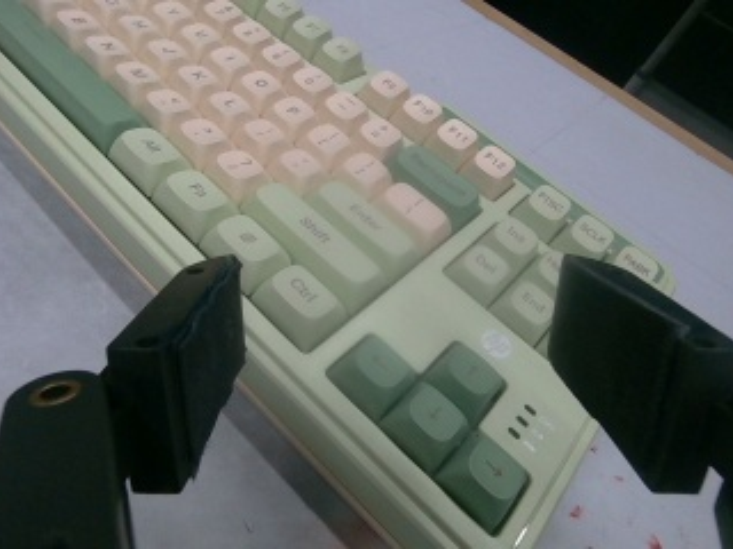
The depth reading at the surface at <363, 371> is 13.0 cm.
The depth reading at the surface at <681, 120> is 144.1 cm.
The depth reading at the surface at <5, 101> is 16.6 cm.
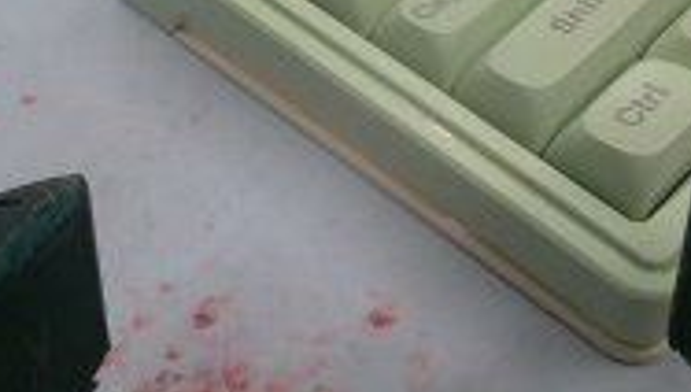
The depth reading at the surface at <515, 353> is 13.1 cm.
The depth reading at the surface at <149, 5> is 18.7 cm.
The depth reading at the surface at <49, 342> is 8.7 cm.
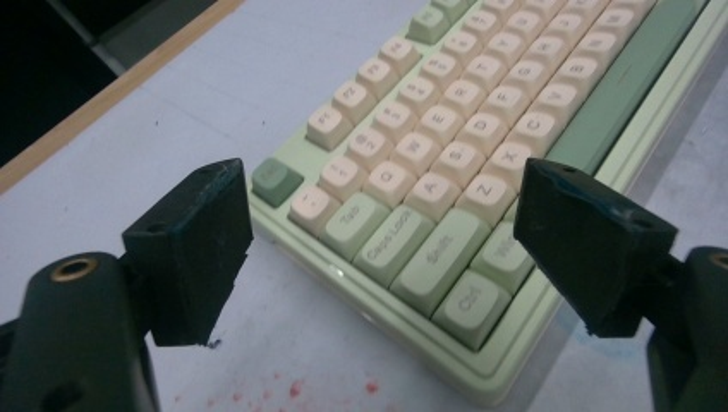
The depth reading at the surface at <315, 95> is 25.8 cm.
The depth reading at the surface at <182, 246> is 7.1 cm.
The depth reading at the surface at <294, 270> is 18.3 cm.
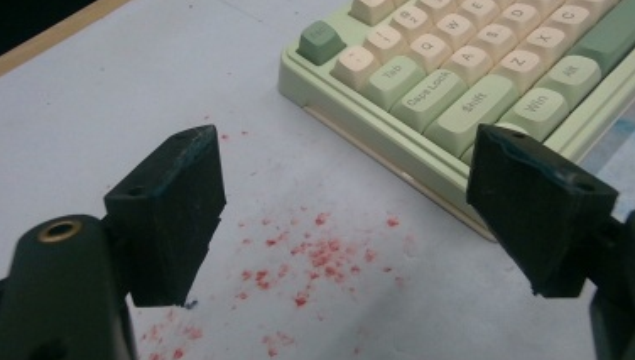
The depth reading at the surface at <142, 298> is 7.8 cm.
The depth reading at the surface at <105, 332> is 5.2 cm.
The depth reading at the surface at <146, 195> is 7.1 cm.
